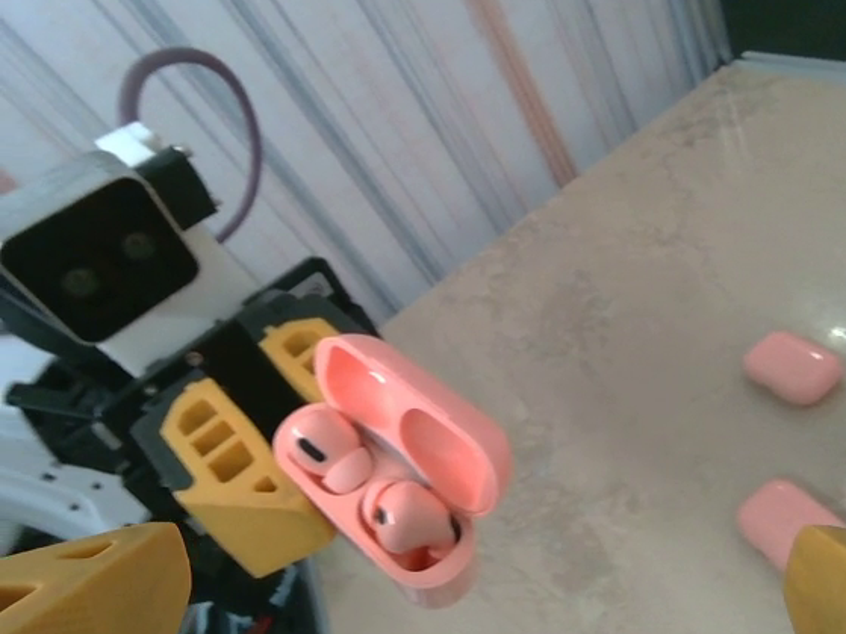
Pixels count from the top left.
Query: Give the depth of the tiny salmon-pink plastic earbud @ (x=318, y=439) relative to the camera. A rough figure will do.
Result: Roughly 14cm from the viewpoint.
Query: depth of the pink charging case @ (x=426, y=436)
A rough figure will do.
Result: 13cm.
